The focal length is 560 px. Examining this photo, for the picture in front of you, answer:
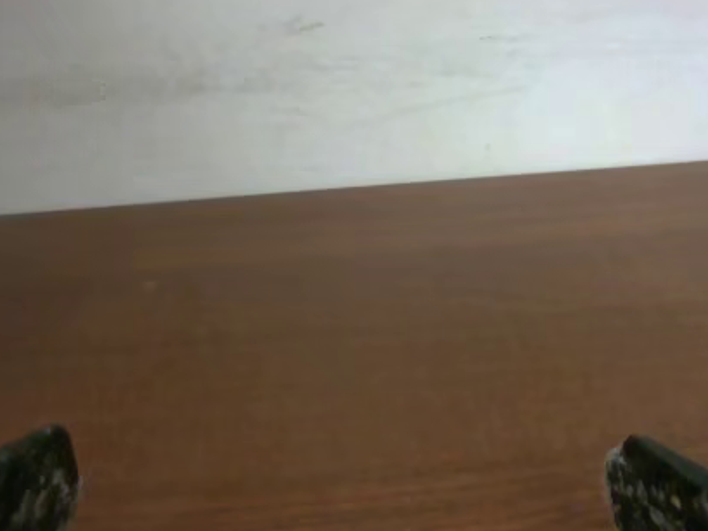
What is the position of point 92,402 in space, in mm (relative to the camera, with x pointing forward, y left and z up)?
(362, 169, -88)

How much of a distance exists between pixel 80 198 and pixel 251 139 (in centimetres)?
21.3

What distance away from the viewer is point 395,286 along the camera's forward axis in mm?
452

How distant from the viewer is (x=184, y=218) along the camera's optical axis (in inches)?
23.37

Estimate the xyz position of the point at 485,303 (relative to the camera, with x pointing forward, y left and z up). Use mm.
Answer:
(421, -98, -28)

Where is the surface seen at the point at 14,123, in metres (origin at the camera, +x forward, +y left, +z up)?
(0.595, 0.362, 0.151)

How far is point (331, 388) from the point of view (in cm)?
35.6

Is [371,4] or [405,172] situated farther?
[405,172]

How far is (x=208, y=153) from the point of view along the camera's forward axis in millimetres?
612

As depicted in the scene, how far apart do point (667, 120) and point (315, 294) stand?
16.98 inches

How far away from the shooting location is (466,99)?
1.912 ft

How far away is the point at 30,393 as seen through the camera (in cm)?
37.5

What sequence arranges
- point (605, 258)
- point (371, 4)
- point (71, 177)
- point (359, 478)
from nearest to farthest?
point (359, 478) → point (605, 258) → point (371, 4) → point (71, 177)

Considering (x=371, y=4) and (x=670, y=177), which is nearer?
(x=371, y=4)

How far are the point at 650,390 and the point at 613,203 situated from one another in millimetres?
264

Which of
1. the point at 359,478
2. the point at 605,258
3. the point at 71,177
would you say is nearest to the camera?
the point at 359,478

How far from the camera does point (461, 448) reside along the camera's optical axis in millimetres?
306

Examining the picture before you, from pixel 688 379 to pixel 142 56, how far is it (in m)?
0.547

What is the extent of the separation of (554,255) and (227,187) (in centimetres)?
35.8

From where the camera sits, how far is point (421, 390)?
0.348 metres

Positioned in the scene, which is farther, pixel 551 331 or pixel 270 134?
pixel 270 134

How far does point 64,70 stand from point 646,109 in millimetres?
604

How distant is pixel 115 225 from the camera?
0.595 meters
